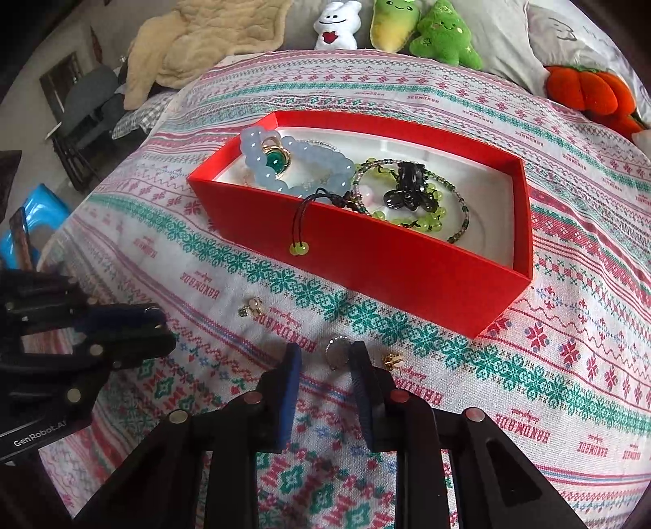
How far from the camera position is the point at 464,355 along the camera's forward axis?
0.348 ft

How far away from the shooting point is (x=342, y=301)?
0.133 m

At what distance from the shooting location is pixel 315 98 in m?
0.236

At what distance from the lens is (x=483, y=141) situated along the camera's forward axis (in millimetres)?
187

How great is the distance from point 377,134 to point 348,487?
195 millimetres

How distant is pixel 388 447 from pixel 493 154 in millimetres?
153

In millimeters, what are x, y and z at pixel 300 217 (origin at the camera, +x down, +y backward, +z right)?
(-28, -100, -11)

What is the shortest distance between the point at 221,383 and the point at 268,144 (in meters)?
0.135

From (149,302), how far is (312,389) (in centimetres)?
12.6

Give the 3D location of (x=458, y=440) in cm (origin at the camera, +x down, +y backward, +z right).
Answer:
(4.9, -6.1, 4.2)

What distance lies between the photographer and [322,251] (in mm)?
116

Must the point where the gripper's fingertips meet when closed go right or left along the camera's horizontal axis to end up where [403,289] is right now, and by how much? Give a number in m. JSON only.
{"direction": "right", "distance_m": 0.033}

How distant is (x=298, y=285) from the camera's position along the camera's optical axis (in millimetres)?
141

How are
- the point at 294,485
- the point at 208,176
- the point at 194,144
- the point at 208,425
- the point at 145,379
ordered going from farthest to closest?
the point at 194,144
the point at 208,176
the point at 145,379
the point at 294,485
the point at 208,425

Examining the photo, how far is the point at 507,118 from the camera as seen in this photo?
19.8 centimetres

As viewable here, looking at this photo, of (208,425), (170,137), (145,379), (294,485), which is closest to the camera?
(208,425)

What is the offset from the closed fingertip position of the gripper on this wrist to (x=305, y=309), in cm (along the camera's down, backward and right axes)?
(-2.4, -0.4, -1.2)

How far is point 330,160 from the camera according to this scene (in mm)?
128

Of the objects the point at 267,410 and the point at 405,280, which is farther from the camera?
the point at 405,280

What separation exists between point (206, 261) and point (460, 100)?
0.338 metres

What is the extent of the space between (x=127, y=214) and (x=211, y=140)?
12.2 cm

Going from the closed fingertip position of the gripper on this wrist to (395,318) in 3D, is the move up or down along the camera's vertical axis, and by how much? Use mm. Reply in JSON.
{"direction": "up", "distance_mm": 21}

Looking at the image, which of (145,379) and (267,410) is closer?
(267,410)

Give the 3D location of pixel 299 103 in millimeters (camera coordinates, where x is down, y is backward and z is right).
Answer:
(-218, -240, -32)

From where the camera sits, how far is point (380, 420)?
7.1 cm

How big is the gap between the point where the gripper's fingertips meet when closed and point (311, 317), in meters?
0.022
